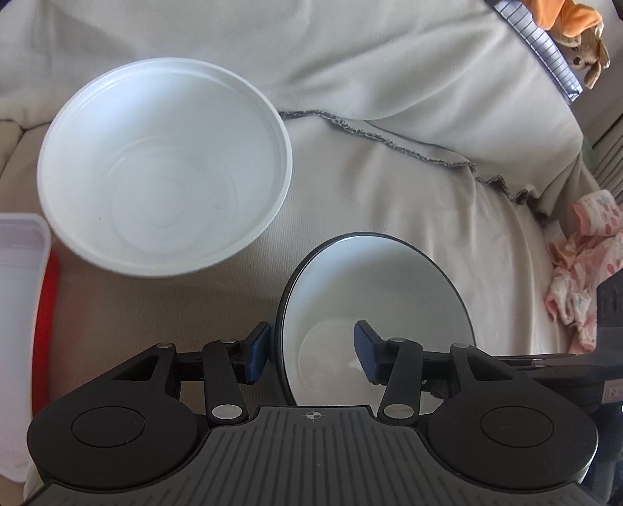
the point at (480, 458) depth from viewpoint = 4 centimeters.
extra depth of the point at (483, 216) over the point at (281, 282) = 19 centimeters.
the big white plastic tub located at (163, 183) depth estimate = 20 centimeters.
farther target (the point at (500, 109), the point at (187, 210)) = The point at (500, 109).
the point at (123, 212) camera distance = 18 centimeters.
